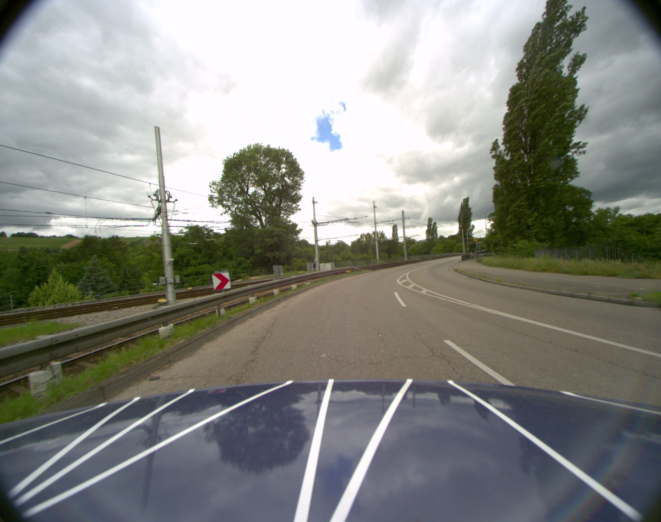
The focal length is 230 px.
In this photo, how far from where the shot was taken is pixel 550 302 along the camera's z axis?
7722mm

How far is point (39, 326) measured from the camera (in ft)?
37.5

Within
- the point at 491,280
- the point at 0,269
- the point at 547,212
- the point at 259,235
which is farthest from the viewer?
the point at 0,269

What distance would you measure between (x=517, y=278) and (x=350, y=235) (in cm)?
2040

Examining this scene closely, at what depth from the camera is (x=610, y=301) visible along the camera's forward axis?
23.2ft

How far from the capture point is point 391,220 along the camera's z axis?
146 feet

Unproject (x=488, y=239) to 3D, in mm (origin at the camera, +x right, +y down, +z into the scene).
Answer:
(26150, -4040, 38750)

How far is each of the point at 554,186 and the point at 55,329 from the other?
39374mm

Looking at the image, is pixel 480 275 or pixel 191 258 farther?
pixel 191 258

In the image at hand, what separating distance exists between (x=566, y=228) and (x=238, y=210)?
46818 mm

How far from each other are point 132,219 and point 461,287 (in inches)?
859

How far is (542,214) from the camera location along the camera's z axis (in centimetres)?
2511

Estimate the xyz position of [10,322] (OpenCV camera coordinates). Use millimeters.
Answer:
(-18603, 3426, 13429)

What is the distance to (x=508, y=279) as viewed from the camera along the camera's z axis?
13.2 metres

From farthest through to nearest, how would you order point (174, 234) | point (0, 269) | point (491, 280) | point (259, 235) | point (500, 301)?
point (0, 269), point (259, 235), point (174, 234), point (491, 280), point (500, 301)

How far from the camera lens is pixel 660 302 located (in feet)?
20.0

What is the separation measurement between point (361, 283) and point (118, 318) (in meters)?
13.8

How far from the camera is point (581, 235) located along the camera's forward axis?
2828 cm

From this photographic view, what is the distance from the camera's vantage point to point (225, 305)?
14.1 m

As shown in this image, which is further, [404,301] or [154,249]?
[154,249]

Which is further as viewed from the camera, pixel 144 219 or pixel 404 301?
pixel 144 219

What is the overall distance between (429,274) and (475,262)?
15.8 m

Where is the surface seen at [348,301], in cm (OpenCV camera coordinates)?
(66, 146, 903)
